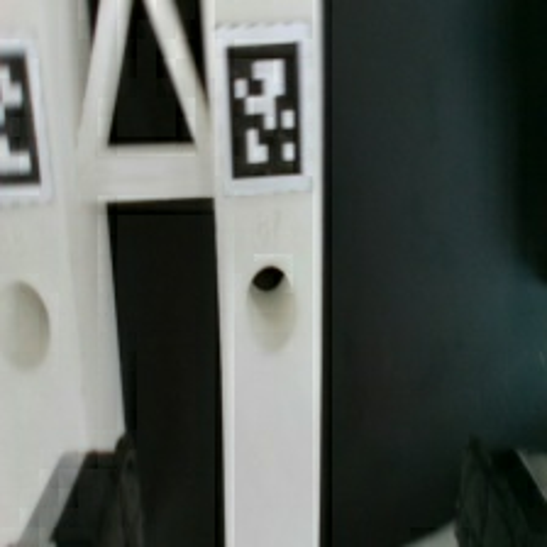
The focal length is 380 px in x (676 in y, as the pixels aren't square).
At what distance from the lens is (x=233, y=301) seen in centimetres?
11.5

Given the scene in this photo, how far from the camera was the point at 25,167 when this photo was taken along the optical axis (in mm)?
103

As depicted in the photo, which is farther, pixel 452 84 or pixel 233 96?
pixel 452 84

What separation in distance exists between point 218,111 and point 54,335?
0.06m

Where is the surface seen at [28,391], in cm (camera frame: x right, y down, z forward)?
(-7.3, 2.0, 11.4)

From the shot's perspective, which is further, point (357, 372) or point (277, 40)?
point (357, 372)

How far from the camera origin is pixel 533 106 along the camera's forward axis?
0.461ft

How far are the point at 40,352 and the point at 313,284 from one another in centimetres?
8.2

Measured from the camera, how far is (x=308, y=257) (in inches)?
4.47

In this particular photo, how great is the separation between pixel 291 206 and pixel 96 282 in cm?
6.6

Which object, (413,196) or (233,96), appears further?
(413,196)

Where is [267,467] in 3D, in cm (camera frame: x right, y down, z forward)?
(-0.3, 3.6, 12.4)

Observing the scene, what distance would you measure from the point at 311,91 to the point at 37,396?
9.4 centimetres

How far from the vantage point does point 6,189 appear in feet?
0.34

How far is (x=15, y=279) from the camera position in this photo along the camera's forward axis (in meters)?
0.11

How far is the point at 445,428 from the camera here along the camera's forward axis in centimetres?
16.0

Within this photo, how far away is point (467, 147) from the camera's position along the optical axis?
141mm
